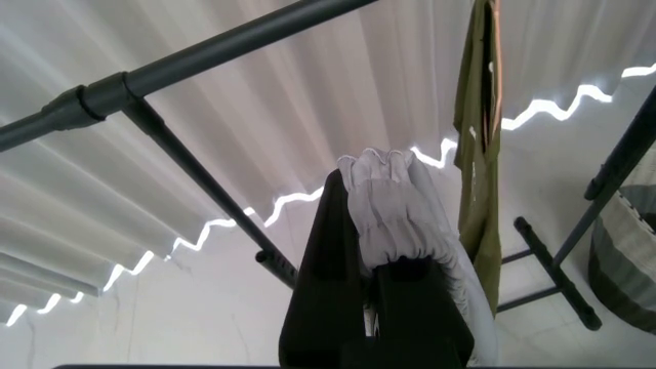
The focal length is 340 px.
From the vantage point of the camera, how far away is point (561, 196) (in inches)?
49.59

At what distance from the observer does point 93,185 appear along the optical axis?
1.196 meters

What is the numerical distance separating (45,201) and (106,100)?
122.6 cm

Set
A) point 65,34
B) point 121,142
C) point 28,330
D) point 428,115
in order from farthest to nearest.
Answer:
point 28,330
point 428,115
point 121,142
point 65,34

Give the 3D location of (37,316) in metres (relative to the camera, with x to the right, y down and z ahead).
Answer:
(-1.458, 0.651, 1.652)

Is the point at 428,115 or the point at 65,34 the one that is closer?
the point at 65,34

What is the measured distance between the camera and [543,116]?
149.5 cm

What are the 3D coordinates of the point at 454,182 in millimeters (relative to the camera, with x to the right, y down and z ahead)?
(546, -16, 1427)

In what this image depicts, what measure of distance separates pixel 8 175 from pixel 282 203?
3.218ft

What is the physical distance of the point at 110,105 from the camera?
28.6 centimetres

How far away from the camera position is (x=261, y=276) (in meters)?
1.459

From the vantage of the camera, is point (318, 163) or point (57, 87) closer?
point (57, 87)

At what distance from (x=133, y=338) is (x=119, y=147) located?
0.875m

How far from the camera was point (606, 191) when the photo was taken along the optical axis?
2.428ft

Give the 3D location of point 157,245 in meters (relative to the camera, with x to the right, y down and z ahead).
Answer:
(-0.804, 0.278, 1.566)

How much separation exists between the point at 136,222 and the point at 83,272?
423 mm

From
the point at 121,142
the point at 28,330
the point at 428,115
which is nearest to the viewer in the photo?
the point at 121,142

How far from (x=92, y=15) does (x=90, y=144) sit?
45.5 centimetres

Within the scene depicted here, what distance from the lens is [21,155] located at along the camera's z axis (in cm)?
101.6

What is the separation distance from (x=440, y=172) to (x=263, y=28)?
1.332m

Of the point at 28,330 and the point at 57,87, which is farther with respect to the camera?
the point at 28,330

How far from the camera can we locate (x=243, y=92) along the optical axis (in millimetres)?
1063

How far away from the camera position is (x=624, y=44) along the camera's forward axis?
1.305 meters
